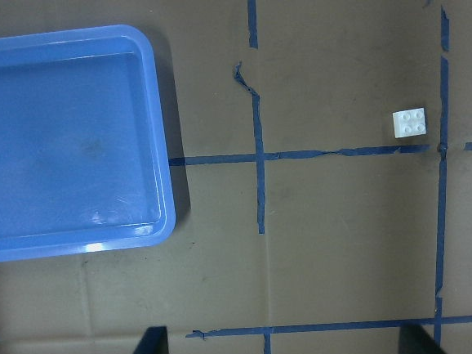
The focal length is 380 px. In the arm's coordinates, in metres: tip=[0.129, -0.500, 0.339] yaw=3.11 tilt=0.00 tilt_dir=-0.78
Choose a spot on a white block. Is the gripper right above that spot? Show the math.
White block: at (408, 122)
Spot straight below the gripper: (263, 216)
Error right in the image ≈ 0.180 m
Error up in the image ≈ 0.117 m
Image right, in the arm's axes = (cos(yaw), sin(yaw)) = (cos(3.11), sin(3.11)) = (-1.000, 0.032)
Image up, in the arm's axes = (-sin(yaw), cos(yaw)) = (-0.032, -1.000)
Move = error right × image right + error up × image up = 0.180 × (-1.000, 0.032) + 0.117 × (-0.032, -1.000) = (-0.184, -0.111) m
New position = tip + move = (0.129, -0.500) + (-0.184, -0.111) = (-0.055, -0.611) m
Distance to move = √((-0.184)² + (-0.111)²) = 0.215 m
Lined up (within 0.02 m)? 0.215 ≥ 0.02, so no
